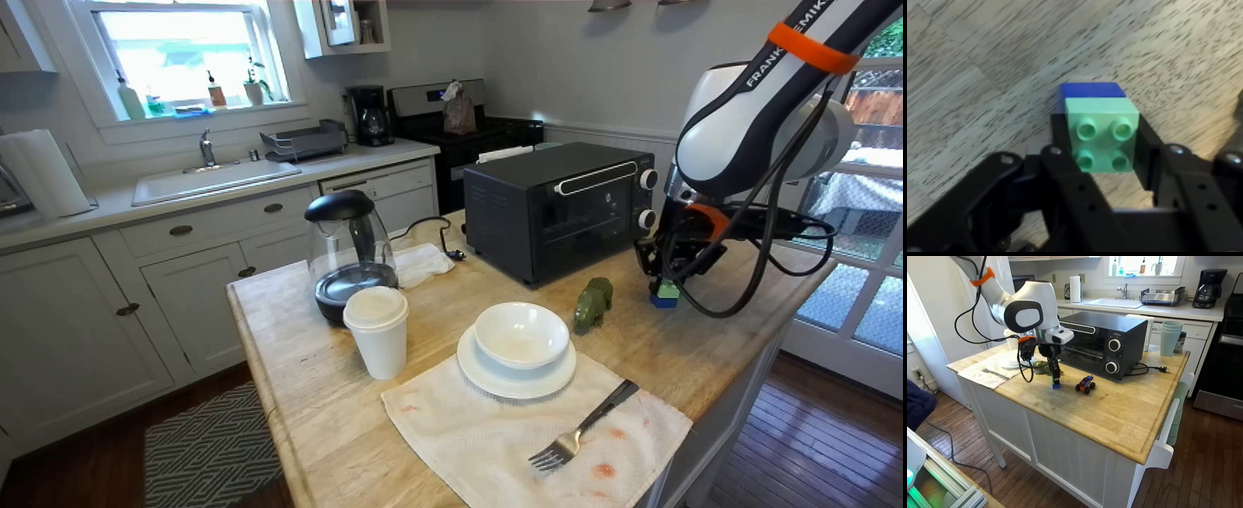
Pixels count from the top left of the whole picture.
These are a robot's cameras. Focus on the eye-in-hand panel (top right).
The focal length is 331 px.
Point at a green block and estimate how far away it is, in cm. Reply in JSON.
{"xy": [1102, 133], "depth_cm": 14.9}
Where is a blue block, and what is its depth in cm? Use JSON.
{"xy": [1093, 90], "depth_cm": 16.9}
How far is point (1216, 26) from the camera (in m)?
0.170
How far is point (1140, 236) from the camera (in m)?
0.086
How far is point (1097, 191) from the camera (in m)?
0.095
